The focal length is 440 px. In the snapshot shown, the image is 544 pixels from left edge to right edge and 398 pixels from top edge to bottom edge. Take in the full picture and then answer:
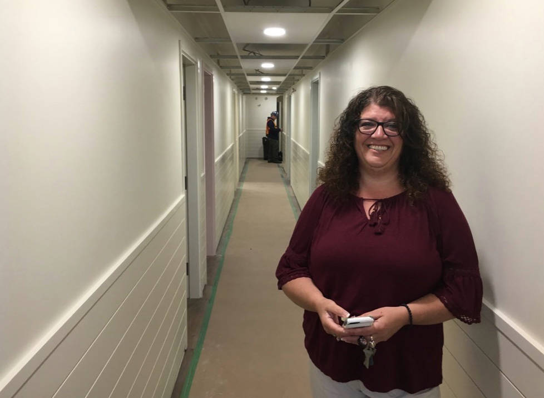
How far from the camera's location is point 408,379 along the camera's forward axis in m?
1.35

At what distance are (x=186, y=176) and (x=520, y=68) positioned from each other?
2.92m

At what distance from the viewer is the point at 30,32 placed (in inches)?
39.4

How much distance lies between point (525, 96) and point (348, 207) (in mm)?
597

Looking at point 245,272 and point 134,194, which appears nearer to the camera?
point 134,194

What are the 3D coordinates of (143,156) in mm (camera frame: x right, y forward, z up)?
(-591, 2008, 196)

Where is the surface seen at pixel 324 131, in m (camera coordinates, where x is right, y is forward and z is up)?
(0.60, 5.02, 0.78)

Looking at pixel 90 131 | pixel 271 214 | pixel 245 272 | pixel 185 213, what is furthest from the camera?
pixel 271 214

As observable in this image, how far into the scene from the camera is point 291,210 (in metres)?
7.30

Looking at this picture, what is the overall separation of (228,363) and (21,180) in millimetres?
2294

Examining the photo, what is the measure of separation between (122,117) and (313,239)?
34.6 inches

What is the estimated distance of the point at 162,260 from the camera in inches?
93.4

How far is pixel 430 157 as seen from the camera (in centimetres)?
147

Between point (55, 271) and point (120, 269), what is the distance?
499mm

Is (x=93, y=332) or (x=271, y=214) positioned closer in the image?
(x=93, y=332)

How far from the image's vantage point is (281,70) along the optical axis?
6637mm

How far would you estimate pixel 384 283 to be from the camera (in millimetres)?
1313

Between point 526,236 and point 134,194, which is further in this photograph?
point 134,194

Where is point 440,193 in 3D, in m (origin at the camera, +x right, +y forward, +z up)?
(0.53, 1.36, 0.02)

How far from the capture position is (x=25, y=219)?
97 cm

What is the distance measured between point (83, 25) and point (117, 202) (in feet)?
2.03

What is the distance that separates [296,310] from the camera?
374 centimetres

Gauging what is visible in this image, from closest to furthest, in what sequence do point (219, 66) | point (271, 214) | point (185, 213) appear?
point (185, 213) < point (219, 66) < point (271, 214)
